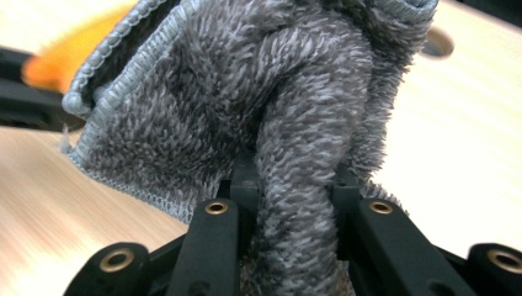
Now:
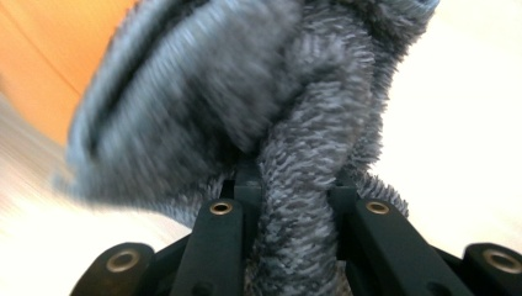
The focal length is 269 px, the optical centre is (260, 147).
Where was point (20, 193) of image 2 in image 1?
[82, 232]
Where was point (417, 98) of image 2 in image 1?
[420, 167]
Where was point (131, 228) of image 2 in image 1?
hidden
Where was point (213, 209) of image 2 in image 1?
on the gripper
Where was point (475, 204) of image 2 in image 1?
hidden
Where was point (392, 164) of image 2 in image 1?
hidden
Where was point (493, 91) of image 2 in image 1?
[482, 165]
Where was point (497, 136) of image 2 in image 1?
[489, 204]
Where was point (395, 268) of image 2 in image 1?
on the gripper
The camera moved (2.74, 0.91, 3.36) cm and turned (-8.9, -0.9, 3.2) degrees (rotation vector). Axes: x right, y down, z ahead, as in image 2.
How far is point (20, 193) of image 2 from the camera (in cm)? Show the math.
Match in image 1: (82, 232)
Lens distortion: small
Corrected for the turn = (82, 232) rotated by (8.9, 0.9, -3.2) degrees = (98, 196)
Parallax in x = 98 - 20 = 78 px
Pixels from centre = 98 - 260 = -162 px
Depth = (focal length * move right - pixels from centre * move ahead) / parallax = (269 * 2.74 - (-162) * 3.36) / 78 = (737.06 - (-544.32)) / 78 = 1281.38 / 78 = 16.4 cm
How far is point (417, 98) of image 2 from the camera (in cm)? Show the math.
Match in image 1: (420, 167)
Lens distortion: small
Corrected for the turn = (420, 167) rotated by (8.9, 0.9, -3.2) degrees = (426, 116)
Parallax in y = 116 - 98 = 18 px
Pixels from centre = 116 - 147 = -31 px
Depth = (focal length * move down - pixels from centre * move ahead) / parallax = (269 * 0.91 - (-31) * 3.36) / 18 = (244.79 - (-104.16)) / 18 = 348.95 / 18 = 19.4 cm
